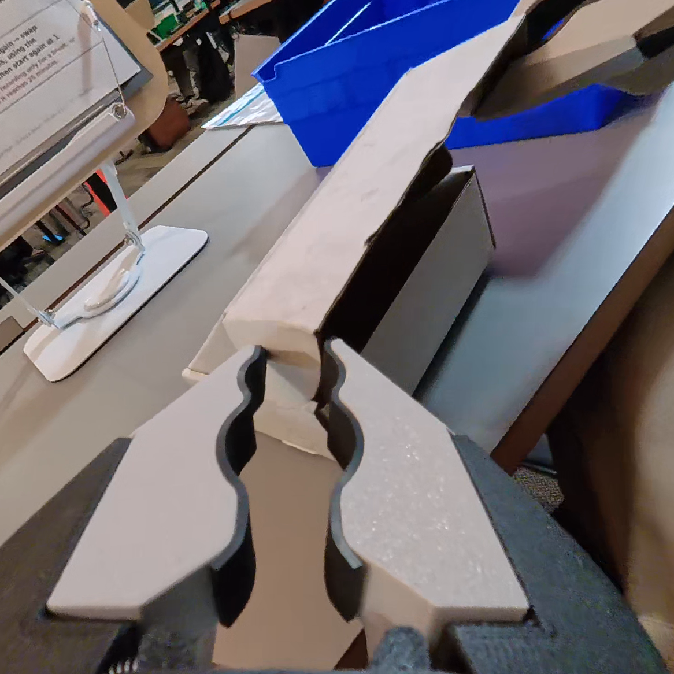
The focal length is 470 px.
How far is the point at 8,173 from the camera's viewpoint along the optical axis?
1.186 ft

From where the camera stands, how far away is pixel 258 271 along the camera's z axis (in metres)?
0.169

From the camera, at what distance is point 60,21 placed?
39.5 centimetres

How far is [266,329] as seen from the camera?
5.73 inches

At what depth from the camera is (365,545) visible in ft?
0.230

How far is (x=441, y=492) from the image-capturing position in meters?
0.082

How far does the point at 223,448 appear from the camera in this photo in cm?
8.9

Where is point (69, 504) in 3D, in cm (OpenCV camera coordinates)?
(-4.6, 2.9, 7.2)

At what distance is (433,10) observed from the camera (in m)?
0.329

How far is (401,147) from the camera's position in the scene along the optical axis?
0.605 ft

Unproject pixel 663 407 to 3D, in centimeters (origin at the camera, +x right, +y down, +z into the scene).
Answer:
(16.9, 4.0, 26.3)

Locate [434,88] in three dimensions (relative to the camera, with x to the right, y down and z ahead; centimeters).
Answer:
(3.6, -9.7, 20.4)
